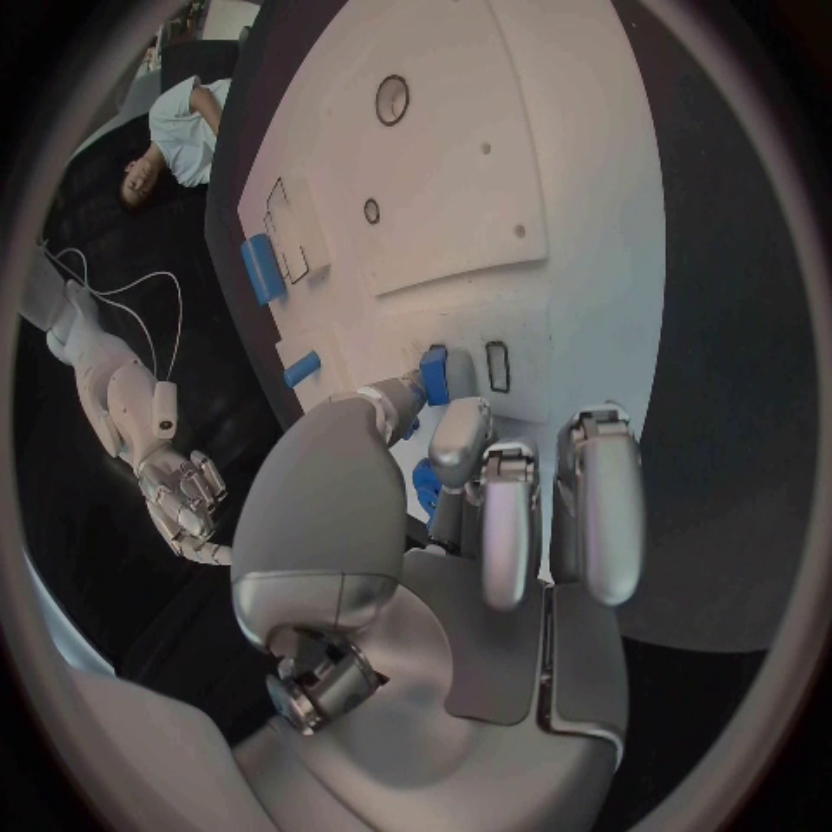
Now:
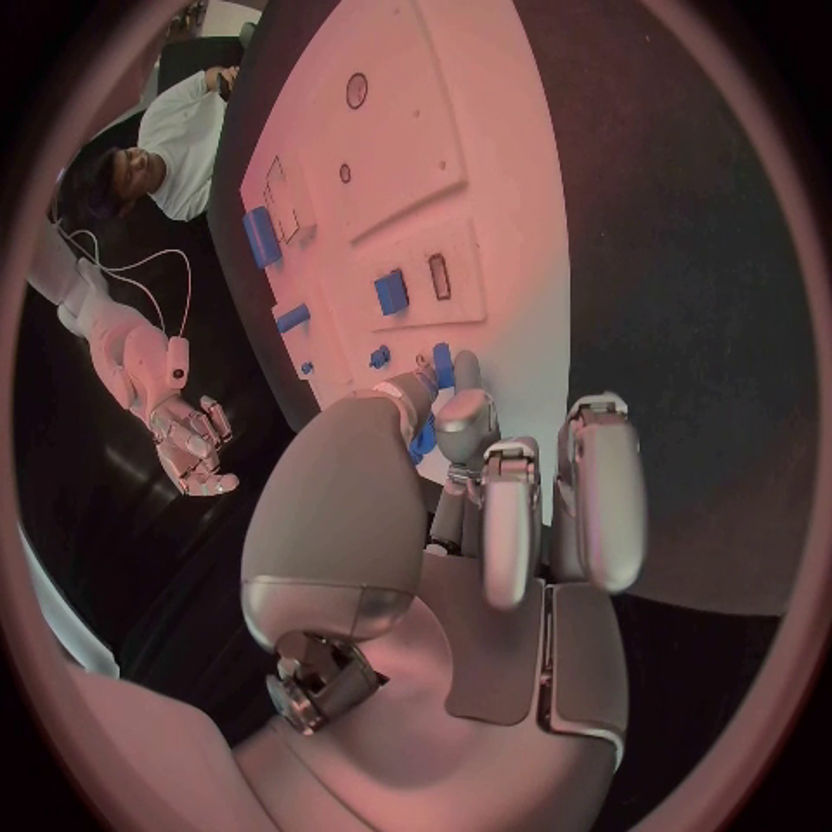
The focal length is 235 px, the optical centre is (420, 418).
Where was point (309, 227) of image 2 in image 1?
[321, 268]
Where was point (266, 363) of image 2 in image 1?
[268, 392]
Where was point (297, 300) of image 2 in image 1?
[305, 347]
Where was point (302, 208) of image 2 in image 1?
[313, 246]
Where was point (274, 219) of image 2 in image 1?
[278, 251]
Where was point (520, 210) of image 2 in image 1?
[608, 308]
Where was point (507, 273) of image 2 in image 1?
[579, 375]
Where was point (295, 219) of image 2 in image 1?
[303, 258]
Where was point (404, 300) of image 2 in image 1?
[447, 382]
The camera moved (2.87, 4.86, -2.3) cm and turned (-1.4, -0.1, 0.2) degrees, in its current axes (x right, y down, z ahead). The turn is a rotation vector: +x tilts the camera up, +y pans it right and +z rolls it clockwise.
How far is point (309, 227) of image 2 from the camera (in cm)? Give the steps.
In image 1: (321, 268)
Lens distortion: too large to triangulate
Depth by eye ≈ 18.1 cm
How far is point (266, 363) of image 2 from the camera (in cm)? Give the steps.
In image 1: (268, 392)
Lens distortion: too large to triangulate
Depth by eye ≈ 48.3 cm
